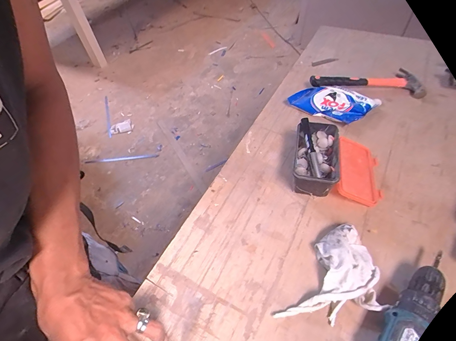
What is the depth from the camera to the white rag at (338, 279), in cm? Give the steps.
Edges: (289, 307), (389, 307)
Physical size parallel to the image plane ≈ 14.6 cm
Apparent size = 389 − 289 = 100 px
Focal length ≈ 260 px
Distance = focal length × physical size ÷ apparent size = 260 × 14.6 ÷ 100 = 38.0 cm
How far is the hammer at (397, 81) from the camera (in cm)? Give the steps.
Edges: (310, 76), (426, 90)
Physical size parallel to the image plane ≈ 30.5 cm
Apparent size = √((426 − 310)² + (90 − 76)²) = 117 px
Distance = focal length × physical size ÷ apparent size = 260 × 30.5 ÷ 117 = 67.8 cm
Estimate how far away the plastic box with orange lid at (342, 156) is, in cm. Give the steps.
Edges: (301, 118), (374, 205)
Physical size parallel to the image plane ≈ 21.6 cm
Apparent size = √((374 − 301)² + (205 − 118)²) = 114 px
Distance = focal length × physical size ÷ apparent size = 260 × 21.6 ÷ 114 = 49.3 cm
